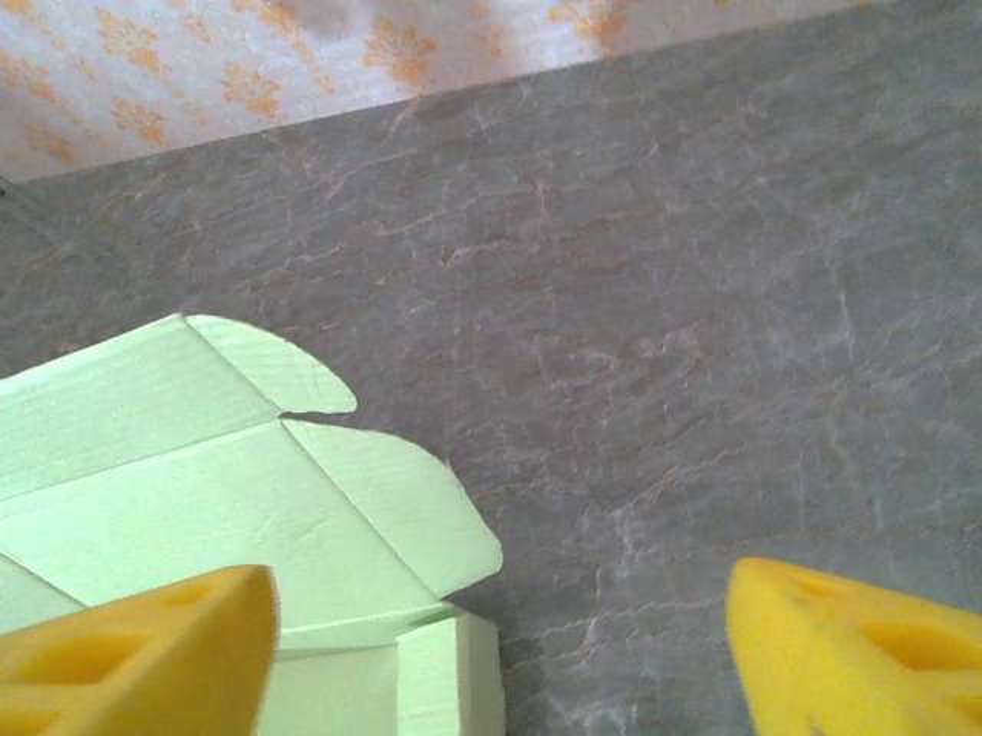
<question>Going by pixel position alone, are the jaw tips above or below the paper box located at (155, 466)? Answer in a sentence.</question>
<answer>The jaw tips appear below the paper box located at (155, 466) in the picture.</answer>
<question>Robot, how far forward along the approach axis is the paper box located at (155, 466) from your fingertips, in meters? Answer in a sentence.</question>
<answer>Ignoring sideways offset, the paper box located at (155, 466) is ahead of the fingertips along the approach axis by 0.070 m.</answer>
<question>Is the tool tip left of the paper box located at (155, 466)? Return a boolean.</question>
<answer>False</answer>
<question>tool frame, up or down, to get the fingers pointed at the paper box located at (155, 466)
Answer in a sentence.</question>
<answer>In gripper coordinates, pointing straight at the paper box located at (155, 466) requires the gripper to move down.</answer>
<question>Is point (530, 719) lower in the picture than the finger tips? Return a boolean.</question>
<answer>True.</answer>
